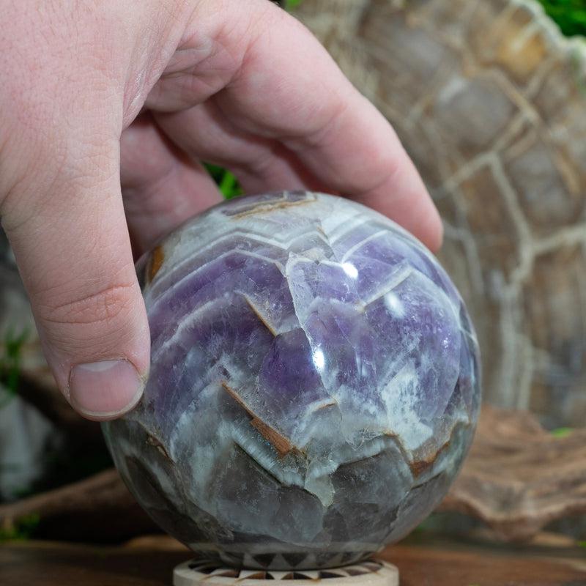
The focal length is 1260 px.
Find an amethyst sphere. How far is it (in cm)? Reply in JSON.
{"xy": [297, 382], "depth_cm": 27.0}
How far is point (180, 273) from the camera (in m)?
0.288
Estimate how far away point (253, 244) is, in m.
0.287
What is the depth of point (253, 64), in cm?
30.9
